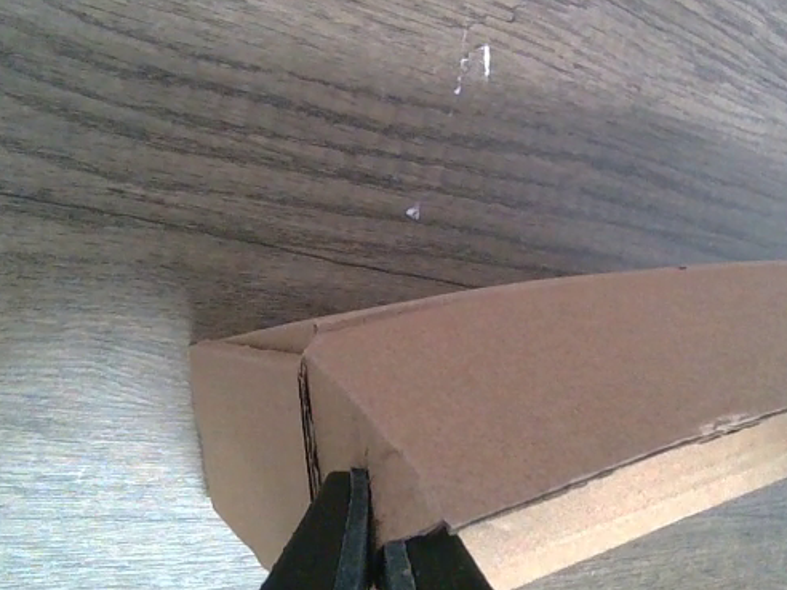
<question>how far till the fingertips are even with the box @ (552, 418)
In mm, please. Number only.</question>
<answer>6</answer>
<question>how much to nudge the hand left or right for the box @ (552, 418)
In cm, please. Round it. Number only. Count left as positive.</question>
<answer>-3</answer>
